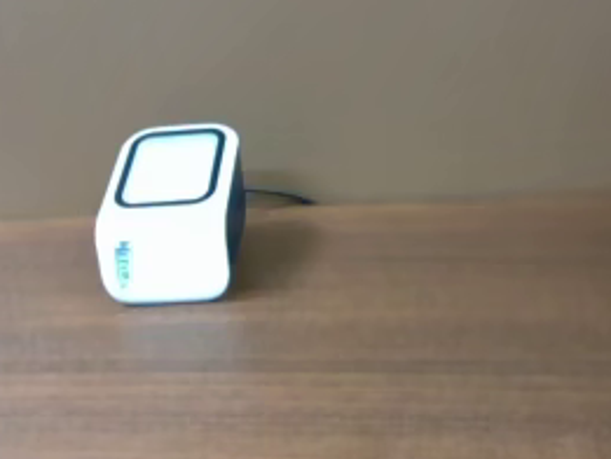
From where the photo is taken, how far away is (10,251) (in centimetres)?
63.1

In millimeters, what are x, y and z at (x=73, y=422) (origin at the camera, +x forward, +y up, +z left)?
(419, -106, 126)

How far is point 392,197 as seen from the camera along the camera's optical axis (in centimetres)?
63.5

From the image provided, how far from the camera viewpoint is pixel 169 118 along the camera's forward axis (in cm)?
63.2

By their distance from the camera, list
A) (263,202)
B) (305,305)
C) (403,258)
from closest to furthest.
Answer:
(305,305) → (403,258) → (263,202)

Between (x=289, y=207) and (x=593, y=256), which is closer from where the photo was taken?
(x=593, y=256)

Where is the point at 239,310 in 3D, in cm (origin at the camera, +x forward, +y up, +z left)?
(50.7, -5.4, 4.3)

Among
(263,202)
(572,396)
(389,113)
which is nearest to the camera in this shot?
(572,396)

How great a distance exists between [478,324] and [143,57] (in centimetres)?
34.1

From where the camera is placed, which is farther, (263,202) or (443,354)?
(263,202)

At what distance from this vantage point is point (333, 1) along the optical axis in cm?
57.1

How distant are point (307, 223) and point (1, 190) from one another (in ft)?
0.932

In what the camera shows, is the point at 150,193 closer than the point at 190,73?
Yes

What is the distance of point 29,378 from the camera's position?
0.462 m

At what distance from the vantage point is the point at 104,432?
0.409 metres

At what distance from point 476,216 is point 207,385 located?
0.869ft

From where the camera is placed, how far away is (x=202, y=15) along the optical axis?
590 mm

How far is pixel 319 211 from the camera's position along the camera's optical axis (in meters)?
0.633

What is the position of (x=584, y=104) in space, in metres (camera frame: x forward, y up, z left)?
(0.578, 0.097, -0.215)

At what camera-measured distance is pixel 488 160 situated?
0.608 meters

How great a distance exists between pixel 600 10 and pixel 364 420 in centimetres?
35.3

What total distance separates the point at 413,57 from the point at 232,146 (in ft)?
0.508

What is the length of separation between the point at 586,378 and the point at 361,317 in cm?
14.2
